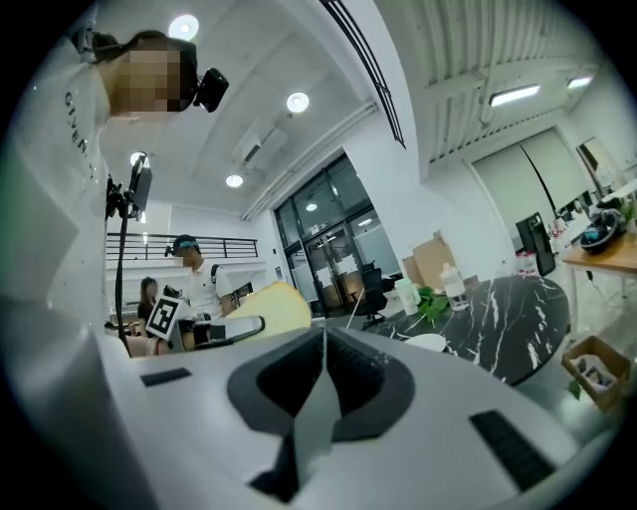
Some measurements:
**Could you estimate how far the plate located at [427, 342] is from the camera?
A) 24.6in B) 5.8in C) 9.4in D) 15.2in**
D

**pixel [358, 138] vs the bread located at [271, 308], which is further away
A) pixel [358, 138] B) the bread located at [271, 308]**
A

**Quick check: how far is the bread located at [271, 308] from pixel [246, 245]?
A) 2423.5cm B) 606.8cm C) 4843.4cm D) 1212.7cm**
B

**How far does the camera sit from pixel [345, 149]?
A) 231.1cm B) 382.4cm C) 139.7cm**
B

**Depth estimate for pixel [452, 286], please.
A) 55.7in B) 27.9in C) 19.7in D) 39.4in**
C

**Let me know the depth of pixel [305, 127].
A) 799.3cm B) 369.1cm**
B

